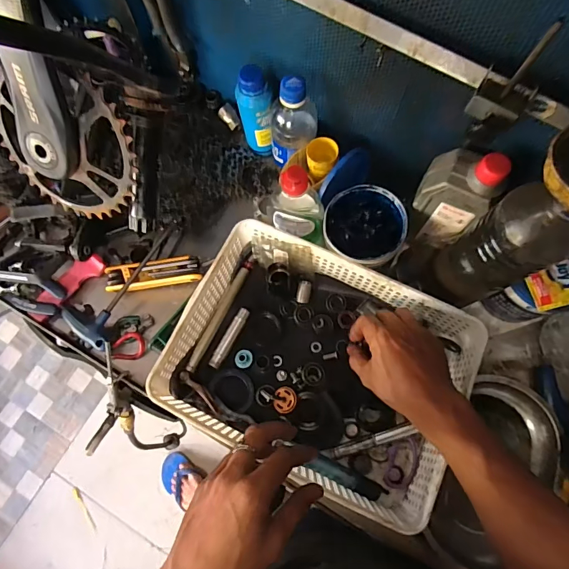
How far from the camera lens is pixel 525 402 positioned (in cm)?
50.9

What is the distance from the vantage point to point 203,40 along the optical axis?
54.2 centimetres

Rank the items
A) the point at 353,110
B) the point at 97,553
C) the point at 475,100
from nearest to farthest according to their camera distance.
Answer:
1. the point at 475,100
2. the point at 353,110
3. the point at 97,553

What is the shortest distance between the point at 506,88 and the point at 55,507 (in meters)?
1.53

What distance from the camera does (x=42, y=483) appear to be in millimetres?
1276

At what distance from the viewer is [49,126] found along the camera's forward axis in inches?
11.97

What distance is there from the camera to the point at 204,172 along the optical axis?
590 mm

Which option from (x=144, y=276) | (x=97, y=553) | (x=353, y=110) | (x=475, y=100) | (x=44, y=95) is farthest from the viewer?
(x=97, y=553)

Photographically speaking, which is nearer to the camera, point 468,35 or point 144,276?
point 468,35

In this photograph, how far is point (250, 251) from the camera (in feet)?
1.82

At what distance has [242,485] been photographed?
0.32m

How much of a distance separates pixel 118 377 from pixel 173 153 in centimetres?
31.9

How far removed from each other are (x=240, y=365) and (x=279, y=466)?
194 millimetres

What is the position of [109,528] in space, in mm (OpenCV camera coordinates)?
(-530, 738, 1231)

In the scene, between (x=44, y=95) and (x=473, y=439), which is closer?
(x=44, y=95)

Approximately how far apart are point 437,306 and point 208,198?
0.35m

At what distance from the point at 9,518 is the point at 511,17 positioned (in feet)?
5.42

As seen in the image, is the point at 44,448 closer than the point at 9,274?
No

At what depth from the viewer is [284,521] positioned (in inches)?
13.03

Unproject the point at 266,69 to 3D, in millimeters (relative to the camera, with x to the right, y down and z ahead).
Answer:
(-24, -275, 520)

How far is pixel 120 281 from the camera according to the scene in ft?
1.83

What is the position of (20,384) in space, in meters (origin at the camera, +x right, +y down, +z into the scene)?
(-0.879, 0.333, 1.354)

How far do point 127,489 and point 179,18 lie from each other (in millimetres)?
1288
